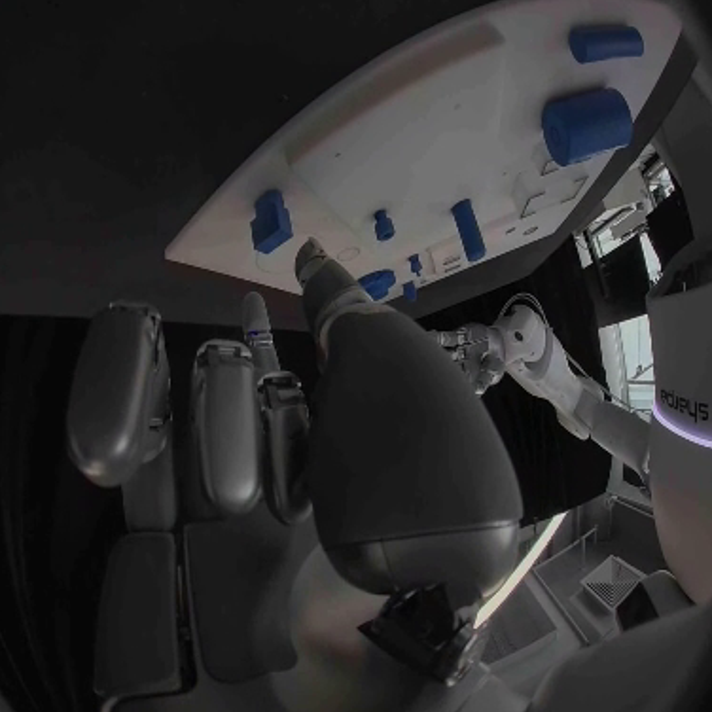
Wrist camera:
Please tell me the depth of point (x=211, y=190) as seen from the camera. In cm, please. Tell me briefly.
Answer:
Around 11.8 centimetres.
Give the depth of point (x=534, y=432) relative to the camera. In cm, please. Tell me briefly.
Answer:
Maybe 129.9 centimetres.
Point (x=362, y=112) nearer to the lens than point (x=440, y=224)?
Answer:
Yes
